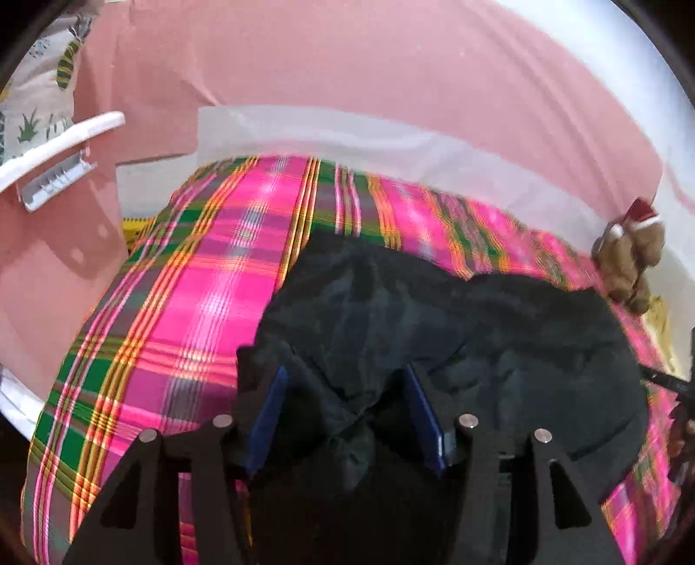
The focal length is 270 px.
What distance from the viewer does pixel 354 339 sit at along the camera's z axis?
14.2 cm

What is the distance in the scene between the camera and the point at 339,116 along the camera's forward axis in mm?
514

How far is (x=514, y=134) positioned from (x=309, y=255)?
0.70m

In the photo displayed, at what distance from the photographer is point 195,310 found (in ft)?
0.74

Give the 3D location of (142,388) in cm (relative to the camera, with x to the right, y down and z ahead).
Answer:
(-16.1, 7.2, 16.1)

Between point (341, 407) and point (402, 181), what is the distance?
614mm

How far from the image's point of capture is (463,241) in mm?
463

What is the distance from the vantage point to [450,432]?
0.219ft

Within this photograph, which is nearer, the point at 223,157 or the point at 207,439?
the point at 207,439

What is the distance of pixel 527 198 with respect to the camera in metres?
0.62

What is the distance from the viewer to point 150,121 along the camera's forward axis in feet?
1.50

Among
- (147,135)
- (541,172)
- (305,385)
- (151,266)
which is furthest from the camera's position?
(541,172)

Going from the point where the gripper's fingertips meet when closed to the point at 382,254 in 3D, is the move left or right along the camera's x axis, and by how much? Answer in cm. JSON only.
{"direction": "right", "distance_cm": 2.9}

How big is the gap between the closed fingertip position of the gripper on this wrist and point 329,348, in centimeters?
1.4

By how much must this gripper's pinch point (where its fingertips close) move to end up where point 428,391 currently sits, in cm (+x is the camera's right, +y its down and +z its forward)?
(3.0, -0.2, -4.3)

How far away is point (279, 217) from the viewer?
1.200ft

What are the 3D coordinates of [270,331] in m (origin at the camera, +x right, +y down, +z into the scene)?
(-0.040, 0.018, 0.144)

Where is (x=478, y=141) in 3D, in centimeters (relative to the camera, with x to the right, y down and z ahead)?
(34.3, -40.3, 53.0)

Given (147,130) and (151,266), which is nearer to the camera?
(151,266)

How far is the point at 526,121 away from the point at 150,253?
87.1 cm

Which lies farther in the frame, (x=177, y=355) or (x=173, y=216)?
(x=173, y=216)

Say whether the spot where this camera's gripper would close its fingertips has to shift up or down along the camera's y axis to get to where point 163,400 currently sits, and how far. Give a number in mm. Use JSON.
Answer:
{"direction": "down", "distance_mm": 43}

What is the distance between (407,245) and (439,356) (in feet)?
0.91

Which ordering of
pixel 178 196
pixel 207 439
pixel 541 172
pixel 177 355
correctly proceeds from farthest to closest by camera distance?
pixel 541 172
pixel 178 196
pixel 177 355
pixel 207 439

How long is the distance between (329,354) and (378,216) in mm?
348

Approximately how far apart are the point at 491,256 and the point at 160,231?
0.58 metres

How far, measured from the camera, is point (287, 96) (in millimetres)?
474
